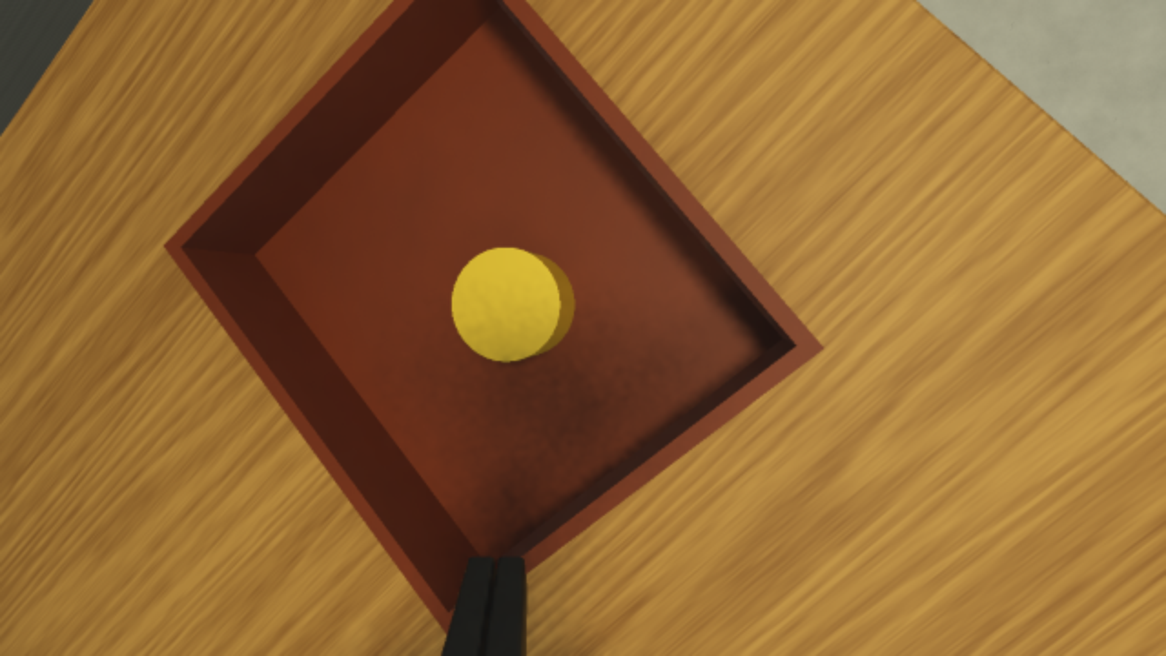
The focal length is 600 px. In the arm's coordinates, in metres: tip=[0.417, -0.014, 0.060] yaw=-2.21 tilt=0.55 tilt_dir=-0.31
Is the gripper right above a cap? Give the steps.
Cap: at (512, 305)
Spot straight below the gripper: (599, 446)
Error right in the picture ≈ -0.028 m
Error up in the picture ≈ 0.056 m
Picture right, in the arm's axes = (cos(yaw), sin(yaw)) = (cos(-2.21), sin(-2.21)) = (-0.597, -0.803)
Picture up, in the arm's axes = (-sin(yaw), cos(yaw)) = (0.803, -0.597)
Move = error right * picture right + error up * picture up = -0.028 * (-0.597, -0.803) + 0.056 * (0.803, -0.597) = (0.062, -0.011) m
Goal = tip + move = (0.417, -0.014) + (0.062, -0.011) = (0.479, -0.025) m
Distance to move = sqrt(0.062^2 + (-0.011)^2) = 0.063 m
Lined up (within 0.02 m)? 0.063 >= 0.02, so no
